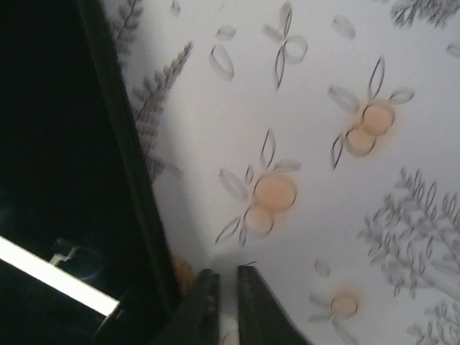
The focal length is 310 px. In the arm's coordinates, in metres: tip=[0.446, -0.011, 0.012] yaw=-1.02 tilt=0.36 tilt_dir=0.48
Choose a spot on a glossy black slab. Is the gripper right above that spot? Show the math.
Glossy black slab: pixel (31, 163)
Spot straight below the gripper: (230, 283)
Offset right in the picture: about -0.059 m
Offset up in the picture: about 0.039 m
Picture right, in the arm's axes = (cos(yaw), sin(yaw)) = (cos(-1.02), sin(-1.02)) = (0.523, -0.852)
Picture up, in the arm's axes = (-sin(yaw), cos(yaw)) = (0.852, 0.523)
Move = offset right * picture right + offset up * picture up = -0.059 * (0.523, -0.852) + 0.039 * (0.852, 0.523) = (0.002, 0.071) m
Target = tip + move = (0.446, -0.011) + (0.002, 0.071) = (0.448, 0.060) m
Length of the move = sqrt(0.002^2 + 0.071^2) = 0.071 m
Lined up (within 0.02 m)? 0.071 >= 0.02, so no
